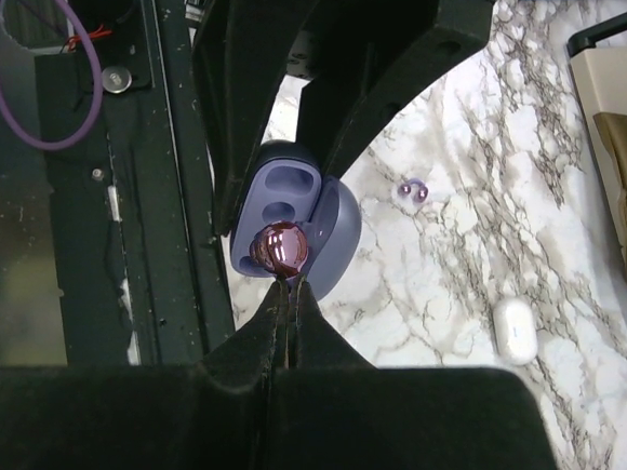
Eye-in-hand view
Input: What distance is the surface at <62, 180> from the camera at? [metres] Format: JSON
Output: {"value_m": 0.41}
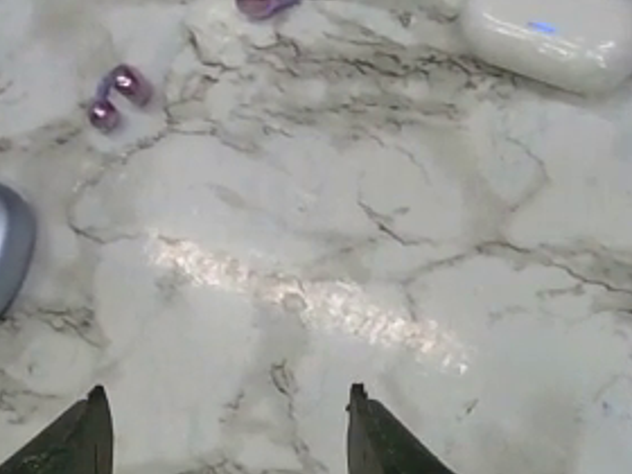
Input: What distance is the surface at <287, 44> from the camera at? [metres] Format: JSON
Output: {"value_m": 0.38}
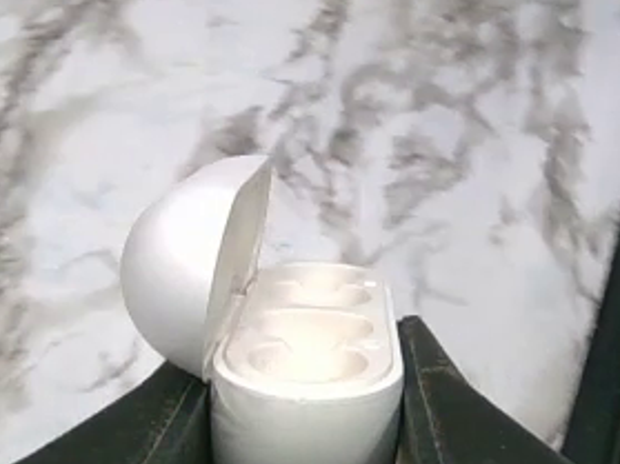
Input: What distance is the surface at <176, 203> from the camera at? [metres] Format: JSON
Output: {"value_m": 0.11}
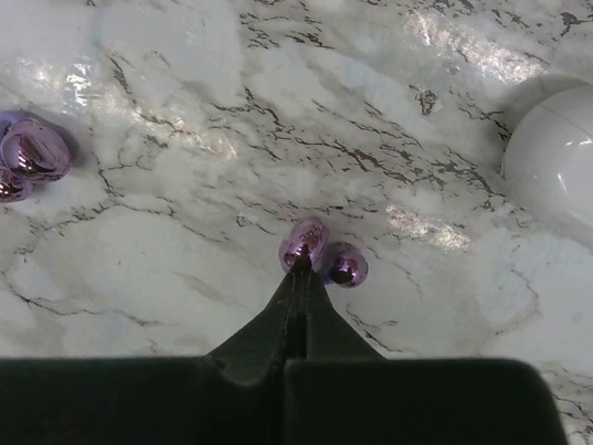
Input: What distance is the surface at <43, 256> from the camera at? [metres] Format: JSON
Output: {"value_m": 0.16}
